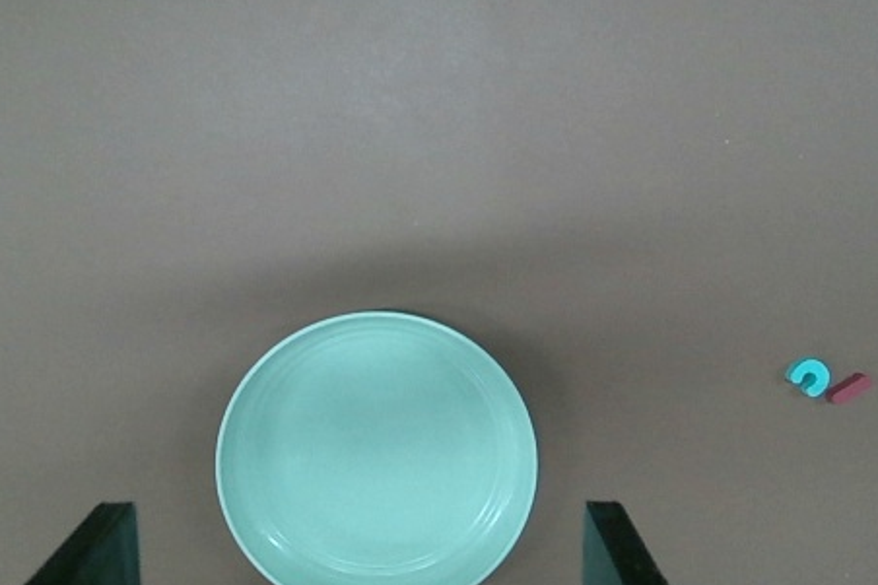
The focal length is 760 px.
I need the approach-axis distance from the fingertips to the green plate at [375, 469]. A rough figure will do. 0.31 metres
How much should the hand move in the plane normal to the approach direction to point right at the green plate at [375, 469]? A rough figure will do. 0.01 metres to the left, 0.12 metres down
